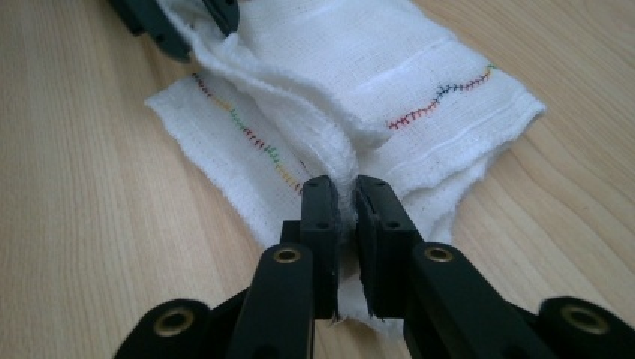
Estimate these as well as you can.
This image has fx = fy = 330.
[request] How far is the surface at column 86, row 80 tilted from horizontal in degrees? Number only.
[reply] 0
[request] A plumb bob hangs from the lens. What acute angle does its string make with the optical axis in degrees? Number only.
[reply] 27
